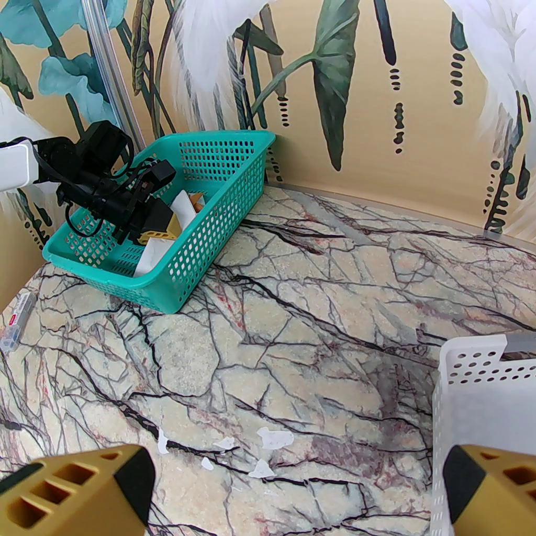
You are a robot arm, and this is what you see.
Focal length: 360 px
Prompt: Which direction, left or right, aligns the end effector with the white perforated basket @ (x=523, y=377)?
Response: right

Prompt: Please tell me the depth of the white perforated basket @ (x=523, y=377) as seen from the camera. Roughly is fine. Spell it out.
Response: twenty-nine centimetres

